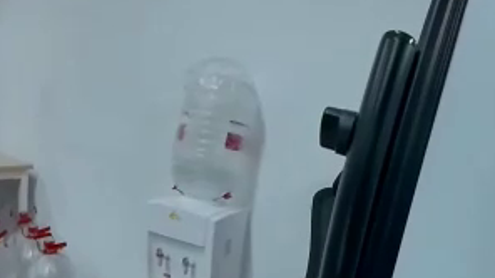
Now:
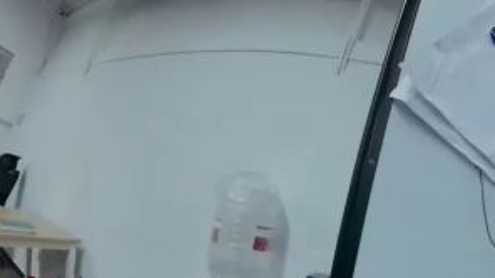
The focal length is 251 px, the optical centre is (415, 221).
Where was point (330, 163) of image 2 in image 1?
[317, 57]
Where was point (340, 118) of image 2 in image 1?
[332, 8]
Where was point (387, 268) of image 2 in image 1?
out of view
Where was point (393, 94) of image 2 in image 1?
out of view
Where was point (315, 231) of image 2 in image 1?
[296, 133]
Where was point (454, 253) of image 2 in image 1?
out of view
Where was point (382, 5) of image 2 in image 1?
out of view
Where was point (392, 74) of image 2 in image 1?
out of view
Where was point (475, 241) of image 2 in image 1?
out of view
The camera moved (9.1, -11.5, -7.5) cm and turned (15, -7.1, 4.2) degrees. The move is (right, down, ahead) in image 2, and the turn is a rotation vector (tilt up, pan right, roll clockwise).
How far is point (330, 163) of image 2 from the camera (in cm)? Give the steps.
In image 1: (317, 57)
Lens distortion: too large to triangulate
Depth ≈ 118.4 cm
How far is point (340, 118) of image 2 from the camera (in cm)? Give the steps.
In image 1: (332, 8)
Lens distortion: too large to triangulate
Depth ≈ 122.1 cm
